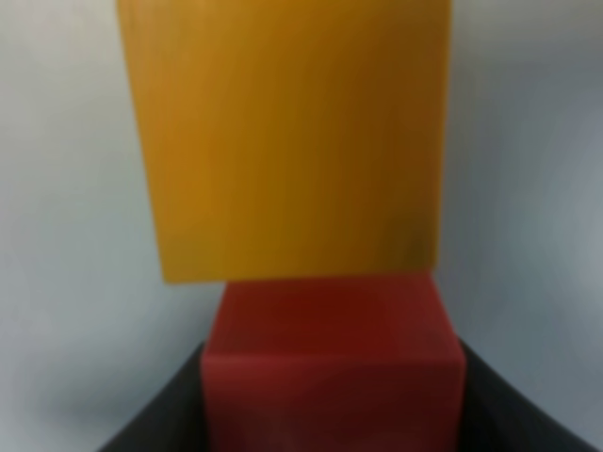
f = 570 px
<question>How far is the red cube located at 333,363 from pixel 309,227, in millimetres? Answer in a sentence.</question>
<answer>The direct distance between the red cube located at 333,363 and pixel 309,227 works out to 28 mm.</answer>
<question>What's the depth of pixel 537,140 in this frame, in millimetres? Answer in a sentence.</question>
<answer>From the viewpoint of this photo, pixel 537,140 is 122 mm away.</answer>
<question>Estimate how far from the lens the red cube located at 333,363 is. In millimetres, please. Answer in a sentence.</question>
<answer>The red cube located at 333,363 is at a depth of 99 mm.</answer>
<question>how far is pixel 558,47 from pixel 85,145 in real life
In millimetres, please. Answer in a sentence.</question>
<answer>The distance separating pixel 85,145 and pixel 558,47 is roughly 96 mm.</answer>
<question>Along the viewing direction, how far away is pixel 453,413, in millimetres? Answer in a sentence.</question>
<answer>From where the picture was taken, pixel 453,413 is about 102 mm away.</answer>
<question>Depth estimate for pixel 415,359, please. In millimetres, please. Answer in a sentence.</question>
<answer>Pixel 415,359 is at a depth of 99 mm.</answer>
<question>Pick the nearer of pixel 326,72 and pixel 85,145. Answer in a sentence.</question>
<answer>Looking at pixel 326,72 and pixel 85,145, what sits nearer the lens is pixel 326,72.</answer>
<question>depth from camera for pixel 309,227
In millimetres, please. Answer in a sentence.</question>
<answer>The camera is separated from pixel 309,227 by 84 mm.</answer>
